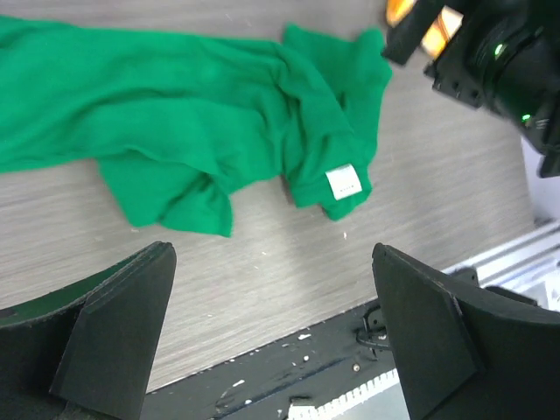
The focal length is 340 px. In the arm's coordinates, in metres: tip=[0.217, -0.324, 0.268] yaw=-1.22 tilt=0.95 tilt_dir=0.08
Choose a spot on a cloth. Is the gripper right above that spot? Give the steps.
Cloth: pixel (187, 118)
Spot straight below the gripper: (198, 233)
Offset right in the image ~ -0.016 m
Offset up in the image ~ 0.111 m
Image right, in the arm's axes = (cos(yaw), sin(yaw)) = (cos(-1.22), sin(-1.22)) = (0.344, -0.939)
Image up, in the arm's axes = (-sin(yaw), cos(yaw)) = (0.939, 0.344)
Move = offset right * image right + offset up * image up = -0.016 * (0.344, -0.939) + 0.111 * (0.939, 0.344) = (0.099, 0.053) m
New position = tip + move = (0.217, -0.324) + (0.099, 0.053) = (0.316, -0.271) m
Length of the move = sqrt(0.099**2 + 0.053**2) = 0.112 m
Lined up (within 0.02 m)? 0.112 >= 0.02, so no
